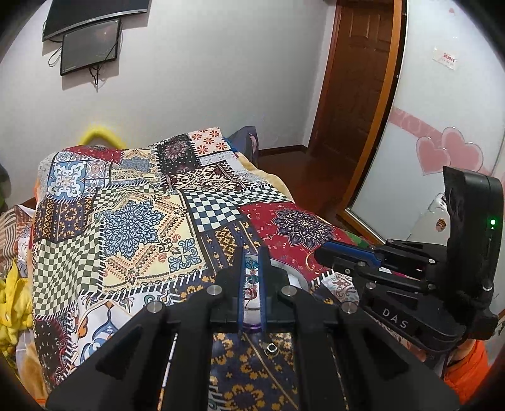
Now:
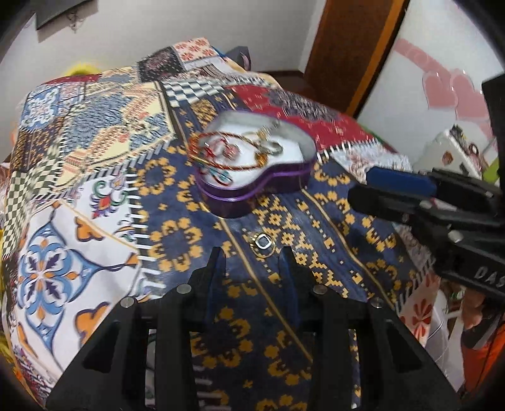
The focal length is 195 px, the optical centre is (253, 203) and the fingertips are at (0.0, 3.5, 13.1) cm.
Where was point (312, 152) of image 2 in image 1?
[307, 285]
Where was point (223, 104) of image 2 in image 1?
[241, 234]
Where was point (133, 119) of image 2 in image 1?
[168, 240]
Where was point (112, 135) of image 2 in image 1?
[152, 253]
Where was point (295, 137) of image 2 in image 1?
[296, 274]
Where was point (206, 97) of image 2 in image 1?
[226, 224]
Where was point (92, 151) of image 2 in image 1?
[135, 265]
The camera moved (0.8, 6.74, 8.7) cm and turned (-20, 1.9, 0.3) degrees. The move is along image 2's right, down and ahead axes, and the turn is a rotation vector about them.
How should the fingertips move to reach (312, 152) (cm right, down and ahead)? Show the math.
In image 1: (307, 285)
Lens distortion: too large to triangulate
Depth: about 14.6 cm
Right of the camera: about 4.7 cm
Down from the camera: about -4.1 cm
From the fingertips = (right, down, depth) - fingertips = (4.7, -4.1, 14.6) - (0.0, 3.5, 13.1) = (4.7, -7.6, 1.5) cm
Between the fingers? no
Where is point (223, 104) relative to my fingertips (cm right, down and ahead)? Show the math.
In image 1: (241, 234)
Lens distortion: too large to triangulate
Depth: about 22.4 cm
Right of the camera: about -3.9 cm
Down from the camera: about -12.8 cm
From the fingertips = (right, down, depth) - fingertips = (-3.9, -12.8, 22.4) - (0.0, 3.5, 13.1) = (-3.9, -16.3, 9.3) cm
Between the fingers? no
